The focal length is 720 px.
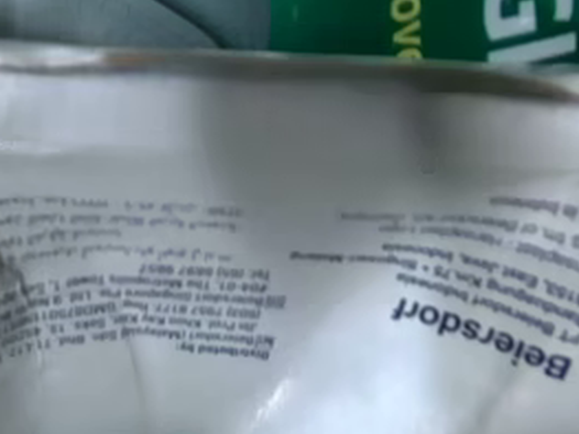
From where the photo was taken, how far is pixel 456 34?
76 millimetres

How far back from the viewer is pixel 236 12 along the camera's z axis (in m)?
0.07

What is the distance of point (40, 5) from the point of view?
6.7 cm

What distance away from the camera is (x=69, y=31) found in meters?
0.07

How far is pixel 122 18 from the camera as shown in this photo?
0.226ft
